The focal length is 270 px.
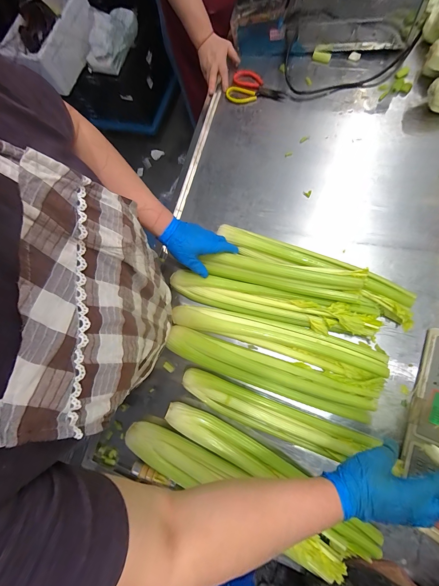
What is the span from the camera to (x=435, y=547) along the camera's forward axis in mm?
455

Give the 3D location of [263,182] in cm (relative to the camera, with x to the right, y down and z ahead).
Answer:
(10.7, -27.1, 65.4)

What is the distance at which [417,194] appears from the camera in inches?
23.06

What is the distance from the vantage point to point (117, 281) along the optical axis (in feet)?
0.981

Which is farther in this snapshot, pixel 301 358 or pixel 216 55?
pixel 216 55

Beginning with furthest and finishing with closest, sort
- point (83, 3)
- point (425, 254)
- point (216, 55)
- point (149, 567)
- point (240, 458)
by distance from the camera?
1. point (83, 3)
2. point (216, 55)
3. point (425, 254)
4. point (240, 458)
5. point (149, 567)

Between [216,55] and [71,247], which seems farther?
[216,55]

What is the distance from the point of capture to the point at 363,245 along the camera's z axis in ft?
1.883

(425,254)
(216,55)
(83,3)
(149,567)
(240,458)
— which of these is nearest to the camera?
(149,567)

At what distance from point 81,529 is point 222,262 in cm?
46.1

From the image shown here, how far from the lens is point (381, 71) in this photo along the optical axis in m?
0.656

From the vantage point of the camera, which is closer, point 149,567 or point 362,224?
point 149,567

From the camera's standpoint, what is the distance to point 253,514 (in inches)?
11.70

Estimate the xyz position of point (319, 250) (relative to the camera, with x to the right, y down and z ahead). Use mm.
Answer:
(226, -97, 602)

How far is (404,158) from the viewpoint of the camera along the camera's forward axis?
59.2cm

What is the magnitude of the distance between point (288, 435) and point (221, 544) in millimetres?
264

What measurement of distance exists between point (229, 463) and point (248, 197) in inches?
22.85

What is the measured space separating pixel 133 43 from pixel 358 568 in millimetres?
2170

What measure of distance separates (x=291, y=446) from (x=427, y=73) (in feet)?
2.746

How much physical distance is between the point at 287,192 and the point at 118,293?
0.498 metres

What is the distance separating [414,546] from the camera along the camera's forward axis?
45.8 cm

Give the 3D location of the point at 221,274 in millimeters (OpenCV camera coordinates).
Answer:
(5, -40, 581)

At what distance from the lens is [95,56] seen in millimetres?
1351
